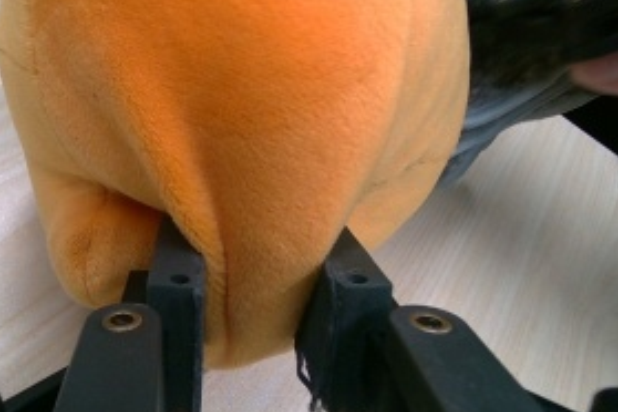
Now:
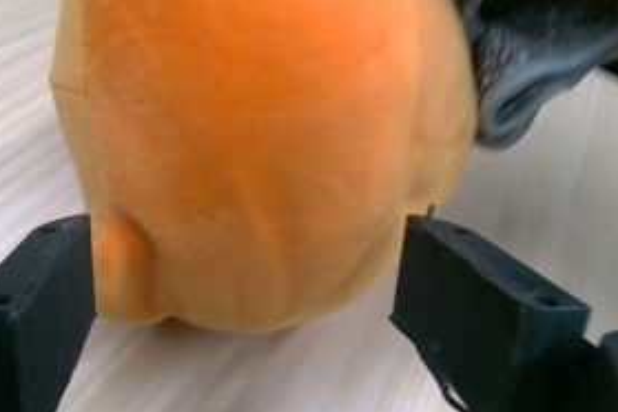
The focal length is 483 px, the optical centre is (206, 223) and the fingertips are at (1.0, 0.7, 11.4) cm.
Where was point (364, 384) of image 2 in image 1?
[298, 403]
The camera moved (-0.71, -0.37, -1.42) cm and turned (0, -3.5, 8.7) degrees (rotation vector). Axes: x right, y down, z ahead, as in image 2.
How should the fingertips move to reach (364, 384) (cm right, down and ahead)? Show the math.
In image 1: (298, 403)
Lens distortion: small
Without the rotation = (298, 403) rotated by (0, 3.5, -8.7) degrees = (356, 387)
Disparity in x = 356 - 364 = -8 px, too small to triangulate
Depth by eye ~ 15.7 cm
Right of the camera = (x - centre x) * depth / focal length = (364 - 206) * 15.7 / 483 = 5.1 cm
Down from the camera = (y - centre y) * depth / focal length = (384 - 223) * 15.7 / 483 = 5.2 cm
From the fingertips = (right, down, depth) - fingertips = (5.1, 5.2, 15.7) - (1.0, 0.7, 11.4) = (4.1, 4.5, 4.3) cm
Would the fingertips close on that exact spot? no
